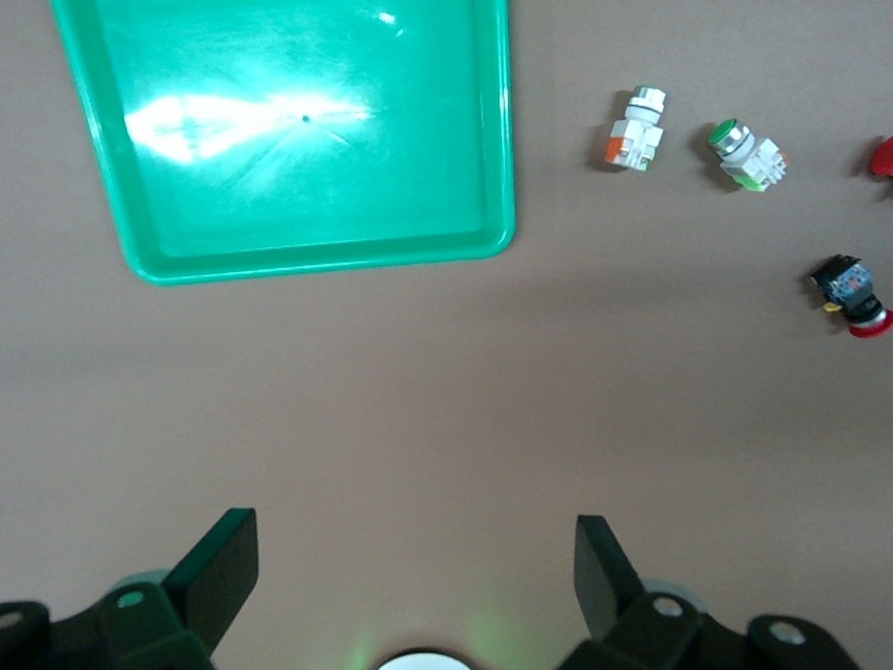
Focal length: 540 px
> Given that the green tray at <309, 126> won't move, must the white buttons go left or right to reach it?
left
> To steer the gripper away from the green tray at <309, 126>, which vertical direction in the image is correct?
down
